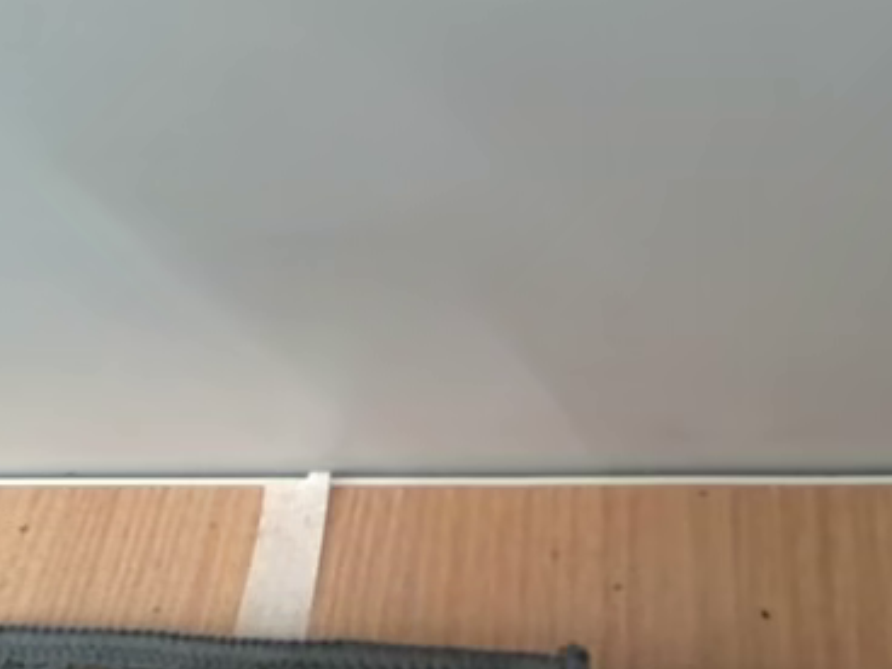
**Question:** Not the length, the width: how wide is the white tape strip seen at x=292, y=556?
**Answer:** 0.010 meters

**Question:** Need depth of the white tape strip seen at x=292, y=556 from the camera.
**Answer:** 0.144 meters

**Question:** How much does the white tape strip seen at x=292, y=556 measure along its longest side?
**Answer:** 0.025 meters

